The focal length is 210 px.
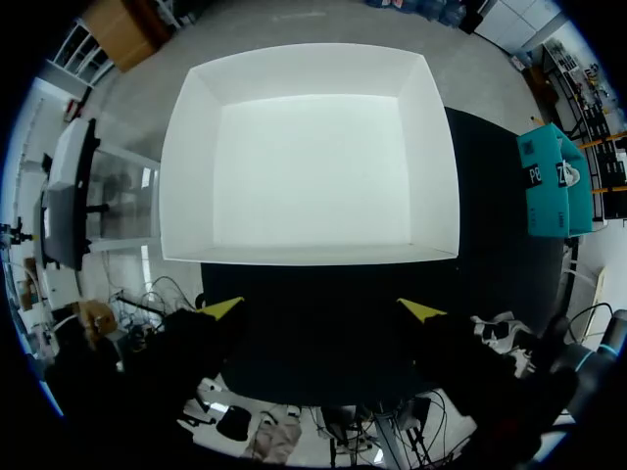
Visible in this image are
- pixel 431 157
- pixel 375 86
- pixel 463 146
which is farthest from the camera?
pixel 463 146

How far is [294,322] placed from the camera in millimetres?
358

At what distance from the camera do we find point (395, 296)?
0.35 metres

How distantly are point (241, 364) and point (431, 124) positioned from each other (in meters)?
0.58

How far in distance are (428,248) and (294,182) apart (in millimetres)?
245

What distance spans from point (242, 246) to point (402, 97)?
0.42 metres

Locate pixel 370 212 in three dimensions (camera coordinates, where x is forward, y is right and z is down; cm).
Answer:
(34.9, 9.2, -3.1)

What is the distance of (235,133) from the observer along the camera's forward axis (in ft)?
1.15

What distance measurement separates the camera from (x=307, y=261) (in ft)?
0.76

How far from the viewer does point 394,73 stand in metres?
0.27

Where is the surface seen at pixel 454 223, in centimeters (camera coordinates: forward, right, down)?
(21.8, 17.0, -0.9)

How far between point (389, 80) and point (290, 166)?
0.833 feet

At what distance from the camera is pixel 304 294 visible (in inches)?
14.01

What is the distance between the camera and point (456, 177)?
0.21 meters

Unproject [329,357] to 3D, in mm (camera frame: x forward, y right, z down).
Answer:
(359, 24, 256)

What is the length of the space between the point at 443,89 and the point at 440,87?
0.03 metres

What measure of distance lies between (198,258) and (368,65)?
15.67 inches

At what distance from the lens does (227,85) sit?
0.29 meters

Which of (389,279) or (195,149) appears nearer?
(195,149)

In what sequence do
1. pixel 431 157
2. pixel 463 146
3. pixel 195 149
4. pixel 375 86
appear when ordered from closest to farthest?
pixel 431 157, pixel 195 149, pixel 375 86, pixel 463 146

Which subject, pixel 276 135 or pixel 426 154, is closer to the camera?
pixel 426 154

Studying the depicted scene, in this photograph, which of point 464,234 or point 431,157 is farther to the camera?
point 464,234

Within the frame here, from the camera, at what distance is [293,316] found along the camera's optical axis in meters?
0.36
